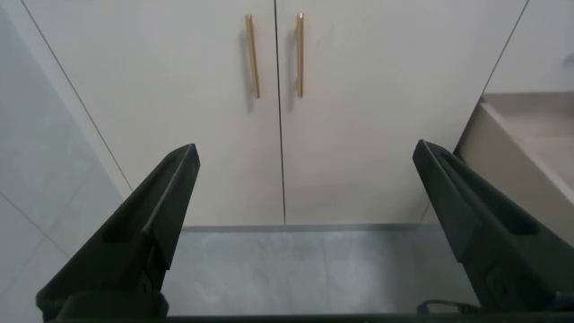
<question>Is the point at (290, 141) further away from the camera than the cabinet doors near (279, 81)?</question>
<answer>yes</answer>
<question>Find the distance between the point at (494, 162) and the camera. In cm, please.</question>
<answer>55.4 cm</answer>
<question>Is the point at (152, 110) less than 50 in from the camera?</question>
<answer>yes</answer>
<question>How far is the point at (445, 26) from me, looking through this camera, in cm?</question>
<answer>48.6 cm</answer>
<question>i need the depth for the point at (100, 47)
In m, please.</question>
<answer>0.500 m</answer>
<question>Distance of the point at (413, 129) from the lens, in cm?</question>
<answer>63.5 cm</answer>
